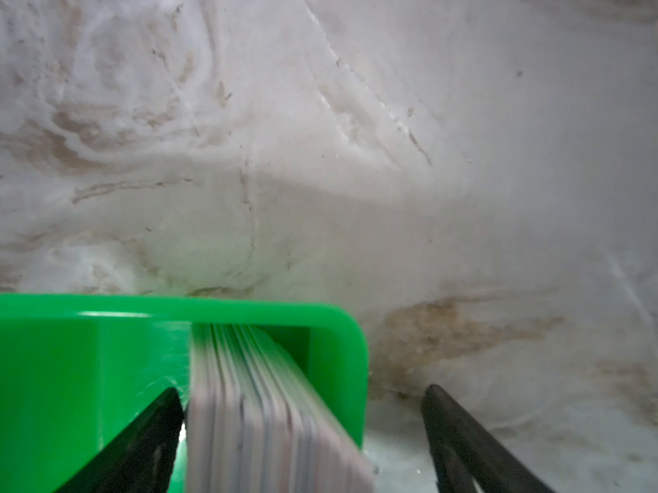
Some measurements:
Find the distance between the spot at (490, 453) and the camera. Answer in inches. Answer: 2.7
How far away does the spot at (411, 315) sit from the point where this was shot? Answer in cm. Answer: 10.1
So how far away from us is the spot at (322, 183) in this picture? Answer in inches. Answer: 4.0
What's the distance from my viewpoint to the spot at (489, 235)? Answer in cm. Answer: 9.9
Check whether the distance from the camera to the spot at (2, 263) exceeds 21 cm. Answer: Nope.
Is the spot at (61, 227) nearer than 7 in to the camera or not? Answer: Yep.
